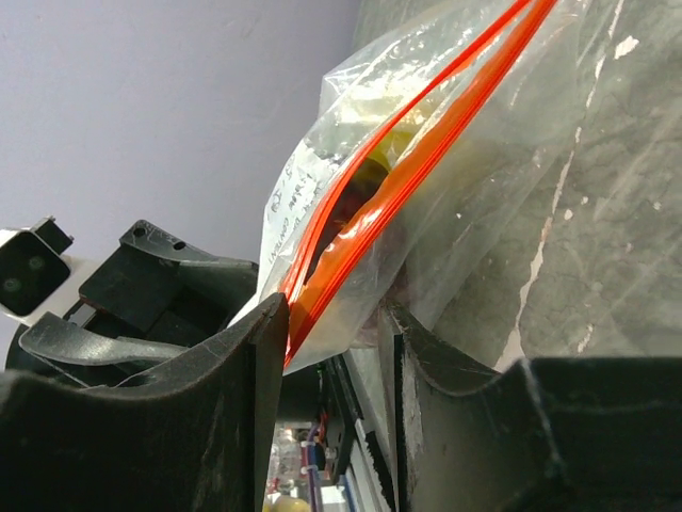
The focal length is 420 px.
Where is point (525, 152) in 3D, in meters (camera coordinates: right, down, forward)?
(0.081, -0.046, 0.190)

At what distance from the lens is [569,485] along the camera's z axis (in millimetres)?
29

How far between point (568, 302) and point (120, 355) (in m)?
0.207

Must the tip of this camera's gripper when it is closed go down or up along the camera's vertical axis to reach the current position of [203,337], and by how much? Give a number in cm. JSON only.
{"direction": "down", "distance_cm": 3.7}

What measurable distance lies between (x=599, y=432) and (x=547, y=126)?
0.176m

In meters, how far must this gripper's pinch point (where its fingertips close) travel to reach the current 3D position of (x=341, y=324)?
0.036

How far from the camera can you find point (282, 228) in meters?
0.193

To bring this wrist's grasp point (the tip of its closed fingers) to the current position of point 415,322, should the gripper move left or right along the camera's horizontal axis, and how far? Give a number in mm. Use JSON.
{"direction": "right", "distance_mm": 21}

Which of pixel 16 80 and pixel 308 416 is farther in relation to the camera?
pixel 16 80

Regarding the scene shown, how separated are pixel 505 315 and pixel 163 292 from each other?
20.7 cm

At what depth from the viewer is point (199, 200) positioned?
0.656 meters

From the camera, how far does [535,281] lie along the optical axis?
17.5 centimetres

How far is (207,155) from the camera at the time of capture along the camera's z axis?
0.639m

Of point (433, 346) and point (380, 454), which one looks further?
point (380, 454)

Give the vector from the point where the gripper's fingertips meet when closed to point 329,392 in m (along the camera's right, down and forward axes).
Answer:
(-0.017, 0.129, 0.289)

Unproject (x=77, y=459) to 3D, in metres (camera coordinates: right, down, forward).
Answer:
(-0.026, 0.020, 0.039)

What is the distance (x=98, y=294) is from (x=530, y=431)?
28.5cm

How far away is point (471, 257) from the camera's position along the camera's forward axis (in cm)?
22.1

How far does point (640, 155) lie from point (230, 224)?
24.20 inches

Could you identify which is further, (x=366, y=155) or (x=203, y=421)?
(x=366, y=155)

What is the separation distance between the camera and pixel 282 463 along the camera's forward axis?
0.762 m

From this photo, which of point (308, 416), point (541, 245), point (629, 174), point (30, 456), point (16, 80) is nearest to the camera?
point (30, 456)

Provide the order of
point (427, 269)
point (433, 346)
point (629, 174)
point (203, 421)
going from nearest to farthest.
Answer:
point (203, 421), point (433, 346), point (629, 174), point (427, 269)

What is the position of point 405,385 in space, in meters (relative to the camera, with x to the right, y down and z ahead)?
(0.011, 0.025, 0.080)

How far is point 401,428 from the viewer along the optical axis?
0.291ft

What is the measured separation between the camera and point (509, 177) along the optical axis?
0.647 ft

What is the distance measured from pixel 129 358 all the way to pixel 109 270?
0.288ft
